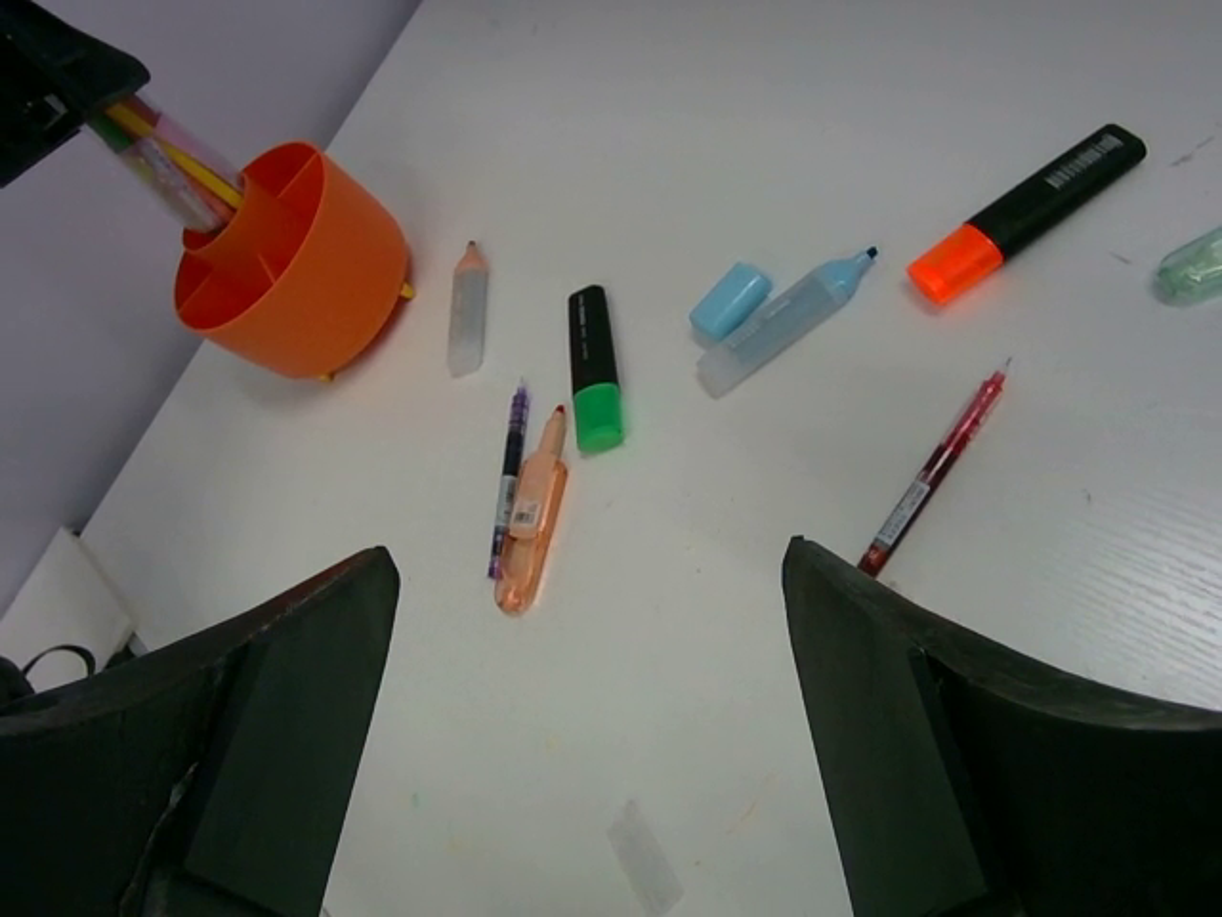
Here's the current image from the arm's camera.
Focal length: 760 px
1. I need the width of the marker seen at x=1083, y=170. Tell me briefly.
1.0 inches or so.
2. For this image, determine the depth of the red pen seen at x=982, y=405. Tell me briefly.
That's 12.3 inches.
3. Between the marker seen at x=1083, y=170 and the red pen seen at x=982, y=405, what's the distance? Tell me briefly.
That's roughly 4.4 inches.
